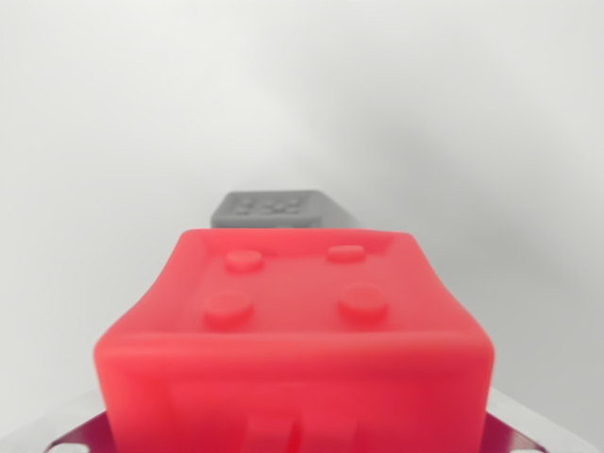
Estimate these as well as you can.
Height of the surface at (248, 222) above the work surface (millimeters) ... 53
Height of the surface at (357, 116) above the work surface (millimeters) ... 0
